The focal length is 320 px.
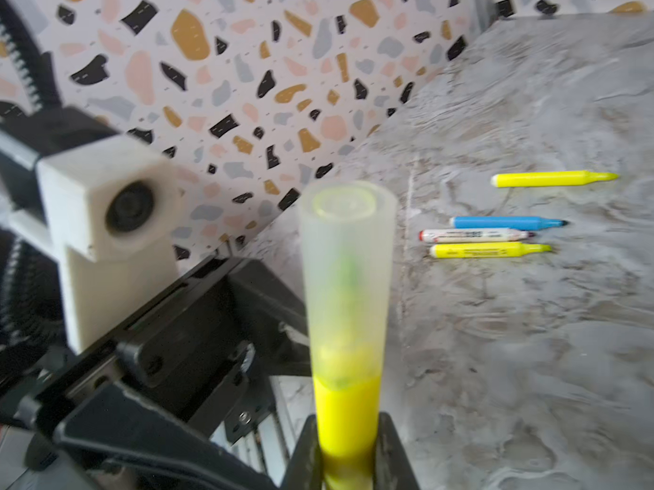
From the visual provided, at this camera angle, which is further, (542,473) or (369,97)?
(369,97)

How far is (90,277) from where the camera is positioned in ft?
0.42

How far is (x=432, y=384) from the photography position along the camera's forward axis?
30.2 centimetres

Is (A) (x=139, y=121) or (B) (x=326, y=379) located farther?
(A) (x=139, y=121)

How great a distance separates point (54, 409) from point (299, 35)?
63.8cm

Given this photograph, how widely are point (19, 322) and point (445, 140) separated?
52.3 centimetres

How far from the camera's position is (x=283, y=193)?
0.72 meters

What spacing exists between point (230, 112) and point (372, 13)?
330mm

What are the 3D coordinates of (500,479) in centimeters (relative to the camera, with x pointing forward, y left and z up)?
(23.5, -13.4, -16.9)

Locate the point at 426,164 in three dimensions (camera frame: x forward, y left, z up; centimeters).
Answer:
(50.1, -16.1, 12.0)

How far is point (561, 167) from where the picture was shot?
363 mm

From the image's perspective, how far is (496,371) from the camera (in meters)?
0.28

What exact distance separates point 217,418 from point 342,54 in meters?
0.65

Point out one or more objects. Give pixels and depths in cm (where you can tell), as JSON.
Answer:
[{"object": "lone yellow pen", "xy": [552, 178], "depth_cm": 34.9}, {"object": "clear cap", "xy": [346, 262]}, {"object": "blue pen", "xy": [506, 223], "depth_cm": 34.6}]

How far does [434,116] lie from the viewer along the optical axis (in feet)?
1.86

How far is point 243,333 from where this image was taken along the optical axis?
0.19m

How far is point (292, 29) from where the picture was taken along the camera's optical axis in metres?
0.59

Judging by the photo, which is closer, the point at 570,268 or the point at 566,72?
the point at 570,268
